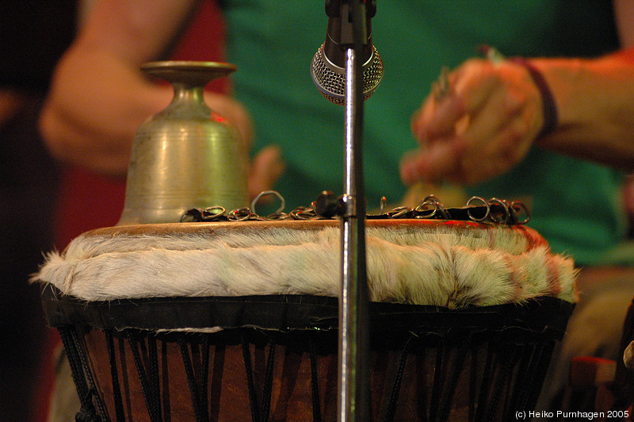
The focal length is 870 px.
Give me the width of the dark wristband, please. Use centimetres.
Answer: 1.0 cm
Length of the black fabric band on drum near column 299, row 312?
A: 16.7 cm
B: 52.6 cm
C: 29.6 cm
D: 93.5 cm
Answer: C
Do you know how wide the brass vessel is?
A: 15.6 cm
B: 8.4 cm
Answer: B
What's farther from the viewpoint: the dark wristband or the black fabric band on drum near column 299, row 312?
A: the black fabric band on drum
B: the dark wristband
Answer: B
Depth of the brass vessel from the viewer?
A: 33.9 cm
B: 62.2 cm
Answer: B
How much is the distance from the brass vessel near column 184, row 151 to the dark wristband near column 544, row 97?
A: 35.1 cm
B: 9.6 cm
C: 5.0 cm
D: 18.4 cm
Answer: A
